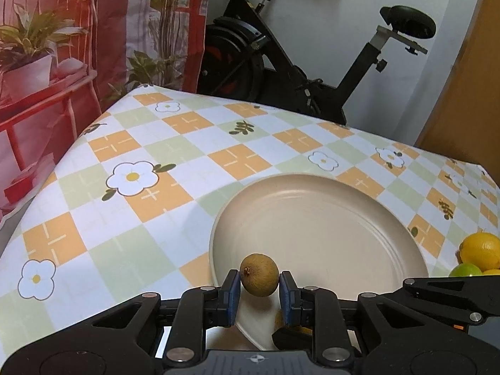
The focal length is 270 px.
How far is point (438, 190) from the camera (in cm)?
37.8
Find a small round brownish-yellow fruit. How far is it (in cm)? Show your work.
Location: (259, 279)
Opposite edges: (259, 253), (259, 297)
Span in pixels = 297 - 253 = 44 px
Actual span ~ 2.5 cm
Depth = focal length * actual span / span in pixels = 270 * 2.5 / 44 = 15.3 cm
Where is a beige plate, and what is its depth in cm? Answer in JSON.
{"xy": [334, 229], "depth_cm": 25.0}
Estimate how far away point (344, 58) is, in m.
1.070
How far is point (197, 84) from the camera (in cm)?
113.4
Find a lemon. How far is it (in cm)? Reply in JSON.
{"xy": [482, 251], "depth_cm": 23.0}
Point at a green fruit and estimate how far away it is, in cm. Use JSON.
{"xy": [465, 270], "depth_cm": 20.6}
